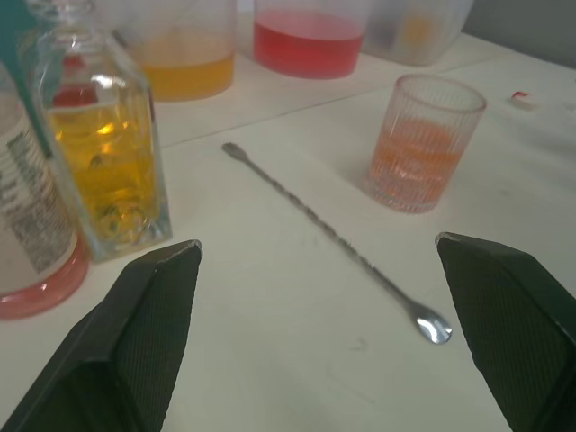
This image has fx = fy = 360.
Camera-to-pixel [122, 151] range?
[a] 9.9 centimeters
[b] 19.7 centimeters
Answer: b
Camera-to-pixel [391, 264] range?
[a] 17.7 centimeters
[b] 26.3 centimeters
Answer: b
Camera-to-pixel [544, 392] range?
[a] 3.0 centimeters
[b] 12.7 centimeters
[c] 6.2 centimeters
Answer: c
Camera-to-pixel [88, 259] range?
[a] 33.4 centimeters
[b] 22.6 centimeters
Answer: b
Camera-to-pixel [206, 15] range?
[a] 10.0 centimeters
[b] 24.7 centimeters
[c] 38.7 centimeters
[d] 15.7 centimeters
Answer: c
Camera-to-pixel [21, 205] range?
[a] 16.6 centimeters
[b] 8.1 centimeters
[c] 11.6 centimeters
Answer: a
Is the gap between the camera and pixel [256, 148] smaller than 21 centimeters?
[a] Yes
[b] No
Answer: b
